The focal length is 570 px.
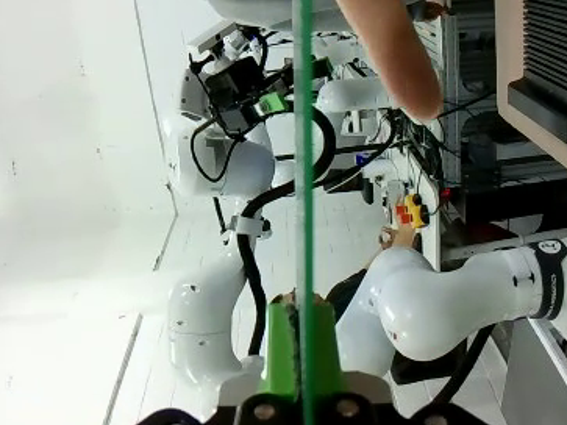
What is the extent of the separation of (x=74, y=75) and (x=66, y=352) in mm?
2402

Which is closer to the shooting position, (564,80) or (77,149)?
(564,80)

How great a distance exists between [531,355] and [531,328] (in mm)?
58

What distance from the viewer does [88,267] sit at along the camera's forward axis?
4.665 meters

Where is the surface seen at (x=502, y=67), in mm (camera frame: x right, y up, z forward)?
(353, 229, 838)

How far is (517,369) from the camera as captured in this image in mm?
1137

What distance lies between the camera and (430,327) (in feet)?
2.459

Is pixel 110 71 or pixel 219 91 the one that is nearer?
pixel 219 91

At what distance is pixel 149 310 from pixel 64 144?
6.149ft

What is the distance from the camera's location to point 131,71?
465.6cm

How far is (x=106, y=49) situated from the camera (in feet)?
14.912

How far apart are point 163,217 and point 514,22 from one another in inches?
193.88

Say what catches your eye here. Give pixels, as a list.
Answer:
- board (302, 183)

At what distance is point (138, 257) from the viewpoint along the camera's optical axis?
15.818 feet

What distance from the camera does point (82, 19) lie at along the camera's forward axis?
440.0cm

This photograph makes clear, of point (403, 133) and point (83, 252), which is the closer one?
point (403, 133)

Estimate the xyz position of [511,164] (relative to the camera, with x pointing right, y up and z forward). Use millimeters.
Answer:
(845, 169, 1964)

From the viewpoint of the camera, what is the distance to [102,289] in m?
4.383
